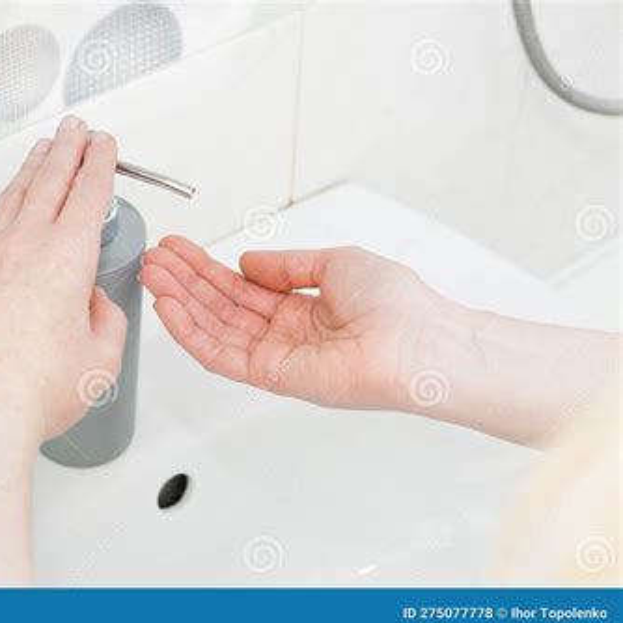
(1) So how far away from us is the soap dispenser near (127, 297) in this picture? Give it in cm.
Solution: Roughly 109.7 centimeters.
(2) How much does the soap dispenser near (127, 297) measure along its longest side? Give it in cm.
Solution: Roughly 16.7 centimeters.
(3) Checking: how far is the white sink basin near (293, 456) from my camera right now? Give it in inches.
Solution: Roughly 47.9 inches.
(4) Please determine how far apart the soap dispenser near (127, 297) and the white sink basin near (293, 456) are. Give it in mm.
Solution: Roughly 182 millimeters.
